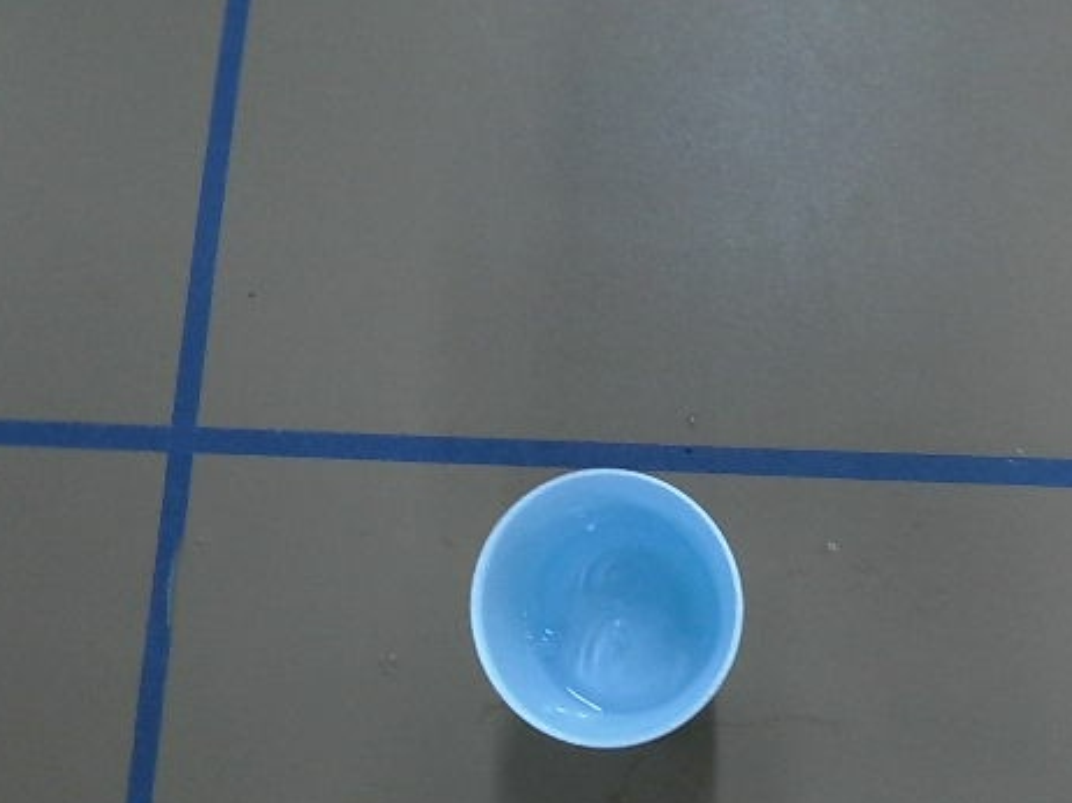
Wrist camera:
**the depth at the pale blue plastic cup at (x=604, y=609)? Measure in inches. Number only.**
14

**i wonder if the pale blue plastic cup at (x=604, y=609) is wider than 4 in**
no

